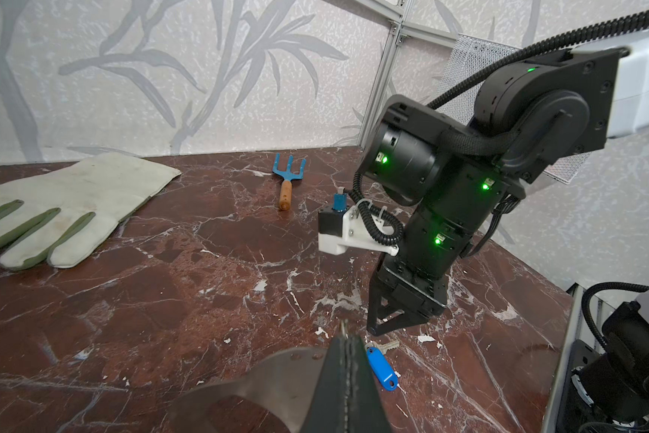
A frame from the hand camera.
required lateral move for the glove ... Left.
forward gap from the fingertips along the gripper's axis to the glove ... 22.8 cm.
